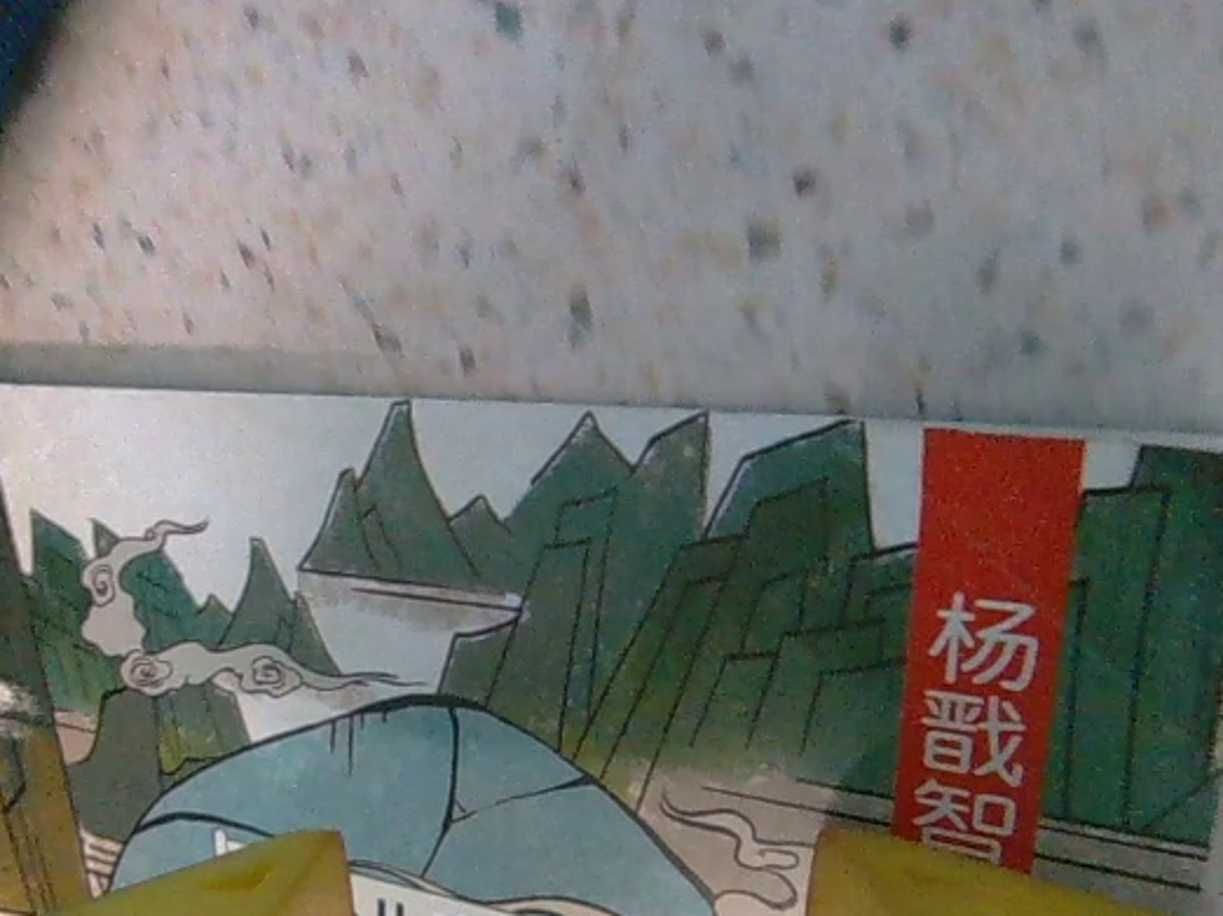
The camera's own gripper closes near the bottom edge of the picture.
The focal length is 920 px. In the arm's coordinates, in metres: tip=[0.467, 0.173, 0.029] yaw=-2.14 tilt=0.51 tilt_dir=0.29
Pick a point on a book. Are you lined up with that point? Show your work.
Book: pixel (579, 657)
Where the gripper would land: (620, 827)
Error right in the image ≈ -0.004 m
Error up in the image ≈ 0.020 m
Image right, in the arm's axes = (cos(yaw), sin(yaw)) = (cos(-2.14), sin(-2.14)) = (-0.539, -0.842)
Image up, in the arm's axes = (-sin(yaw), cos(yaw)) = (0.842, -0.539)
Move = error right × image right + error up × image up = -0.004 × (-0.539, -0.842) + 0.020 × (0.842, -0.539) = (0.019, -0.007) m
Target = tip + move = (0.467, 0.173) + (0.019, -0.007) = (0.486, 0.166) m
Length of the move = √(0.019² + (-0.007)²) = 0.02025 m
Lined up (within 0.02 m)? 0.02025 ≥ 0.02, so no
